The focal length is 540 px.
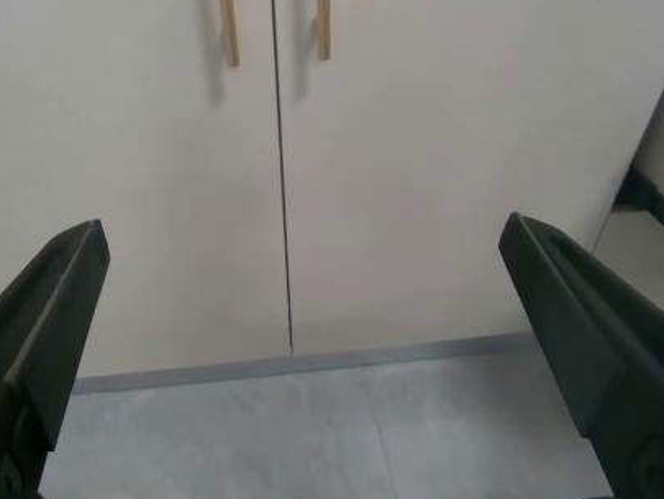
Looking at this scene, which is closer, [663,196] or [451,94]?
[451,94]

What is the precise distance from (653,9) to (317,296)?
1.504 feet

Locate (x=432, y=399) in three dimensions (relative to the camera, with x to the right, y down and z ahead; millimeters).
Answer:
(152, 235, 849)

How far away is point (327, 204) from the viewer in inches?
23.76

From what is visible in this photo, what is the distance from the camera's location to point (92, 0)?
41.3 centimetres

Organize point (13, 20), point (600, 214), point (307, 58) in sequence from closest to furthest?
point (13, 20) < point (307, 58) < point (600, 214)

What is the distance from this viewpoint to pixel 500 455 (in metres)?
0.784

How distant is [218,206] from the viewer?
0.573m

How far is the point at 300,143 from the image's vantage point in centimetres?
54.5

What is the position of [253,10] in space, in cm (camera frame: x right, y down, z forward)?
(-6.9, -20.4, 45.2)

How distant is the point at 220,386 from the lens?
0.838 m

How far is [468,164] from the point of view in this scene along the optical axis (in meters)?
0.606

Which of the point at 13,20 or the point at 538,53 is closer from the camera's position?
the point at 13,20

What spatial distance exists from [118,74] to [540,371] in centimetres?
77.8

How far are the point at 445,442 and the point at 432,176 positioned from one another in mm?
411

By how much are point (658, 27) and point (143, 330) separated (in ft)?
2.143

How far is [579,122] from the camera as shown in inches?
23.66

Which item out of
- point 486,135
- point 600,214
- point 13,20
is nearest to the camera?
point 13,20

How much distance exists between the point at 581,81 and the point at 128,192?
1.561ft

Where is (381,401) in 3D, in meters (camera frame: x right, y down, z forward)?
(0.073, 0.237, 0.840)

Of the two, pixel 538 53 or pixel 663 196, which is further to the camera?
pixel 663 196

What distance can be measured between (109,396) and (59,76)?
54.3 cm

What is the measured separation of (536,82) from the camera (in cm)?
55.9
